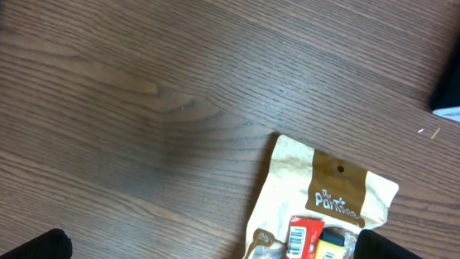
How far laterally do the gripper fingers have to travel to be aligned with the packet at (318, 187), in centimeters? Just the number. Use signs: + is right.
11.0

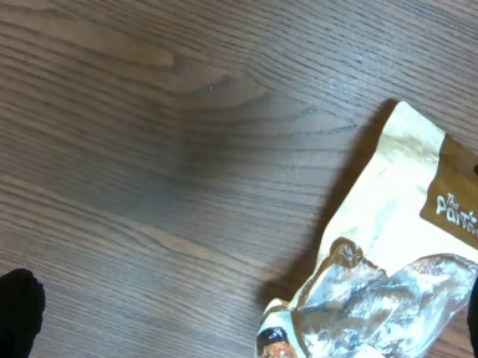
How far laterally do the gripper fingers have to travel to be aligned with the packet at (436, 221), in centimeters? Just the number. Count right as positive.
12.4

